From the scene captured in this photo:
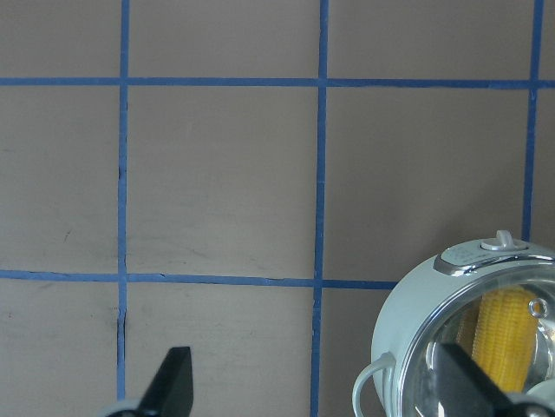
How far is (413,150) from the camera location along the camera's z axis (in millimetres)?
471

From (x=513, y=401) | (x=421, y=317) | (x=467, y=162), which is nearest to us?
(x=513, y=401)

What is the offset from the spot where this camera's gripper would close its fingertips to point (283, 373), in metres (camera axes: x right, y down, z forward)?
(-0.010, 0.143, 0.326)

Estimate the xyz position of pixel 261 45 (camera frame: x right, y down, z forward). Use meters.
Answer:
(-0.023, -0.192, 0.475)

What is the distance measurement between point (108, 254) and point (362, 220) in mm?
311

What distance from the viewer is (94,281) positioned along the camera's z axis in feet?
1.622

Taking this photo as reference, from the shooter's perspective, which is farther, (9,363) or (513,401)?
(9,363)

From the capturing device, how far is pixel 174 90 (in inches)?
18.95

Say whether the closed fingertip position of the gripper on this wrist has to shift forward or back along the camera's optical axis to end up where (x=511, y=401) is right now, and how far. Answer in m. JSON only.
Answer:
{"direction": "back", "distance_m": 0.049}

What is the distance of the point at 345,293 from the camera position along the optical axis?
480mm

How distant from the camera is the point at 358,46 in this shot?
46.9 centimetres

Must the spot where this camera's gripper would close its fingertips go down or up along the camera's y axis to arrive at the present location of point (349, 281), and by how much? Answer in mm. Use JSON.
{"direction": "down", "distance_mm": 29}

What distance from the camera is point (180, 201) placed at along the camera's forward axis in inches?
19.13

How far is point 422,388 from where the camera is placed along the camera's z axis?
358mm

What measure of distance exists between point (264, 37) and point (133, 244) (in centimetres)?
29.4

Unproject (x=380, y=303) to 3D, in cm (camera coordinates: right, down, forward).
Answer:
(11.8, 11.4, 47.8)

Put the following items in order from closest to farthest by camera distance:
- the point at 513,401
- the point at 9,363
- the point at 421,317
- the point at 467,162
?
1. the point at 513,401
2. the point at 421,317
3. the point at 467,162
4. the point at 9,363

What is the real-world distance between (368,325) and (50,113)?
0.464 meters

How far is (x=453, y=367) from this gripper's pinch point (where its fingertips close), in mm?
54

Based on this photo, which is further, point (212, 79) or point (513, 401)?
point (212, 79)

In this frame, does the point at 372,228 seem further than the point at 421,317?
Yes

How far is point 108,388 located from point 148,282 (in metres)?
0.144

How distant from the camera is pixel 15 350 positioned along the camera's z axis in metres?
0.503

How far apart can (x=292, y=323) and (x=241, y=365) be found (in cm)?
8.1

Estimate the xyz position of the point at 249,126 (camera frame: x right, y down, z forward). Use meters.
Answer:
(-0.038, -0.097, 0.479)

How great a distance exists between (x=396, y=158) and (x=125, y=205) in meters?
0.331

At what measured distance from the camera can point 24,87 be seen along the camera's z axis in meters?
0.490
